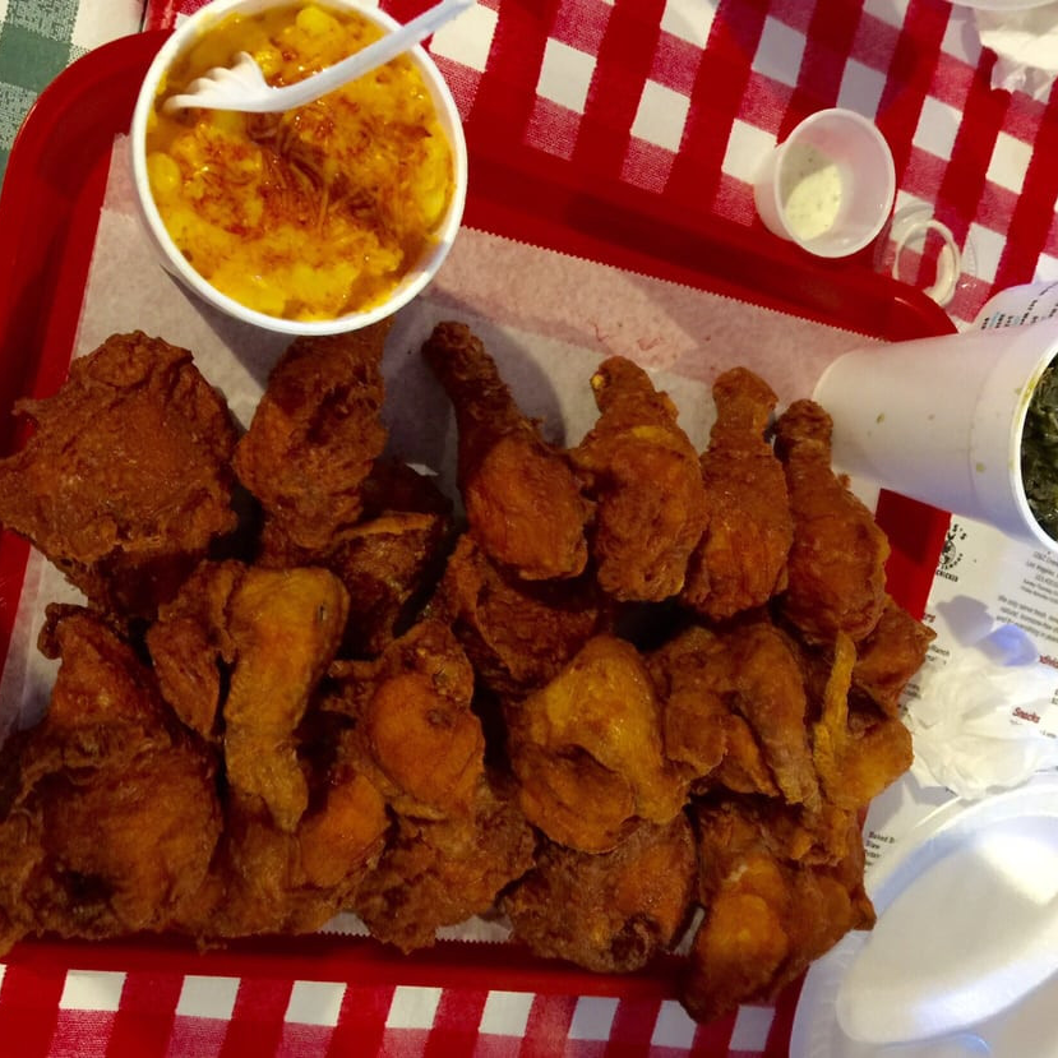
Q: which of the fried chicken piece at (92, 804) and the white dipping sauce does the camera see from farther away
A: the white dipping sauce
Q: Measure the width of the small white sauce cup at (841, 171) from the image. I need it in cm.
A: 6.4 centimeters
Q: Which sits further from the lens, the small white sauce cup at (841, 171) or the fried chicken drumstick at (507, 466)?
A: the small white sauce cup
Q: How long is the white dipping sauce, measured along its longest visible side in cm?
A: 4.6 centimeters
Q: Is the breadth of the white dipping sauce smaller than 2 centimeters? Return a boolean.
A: false
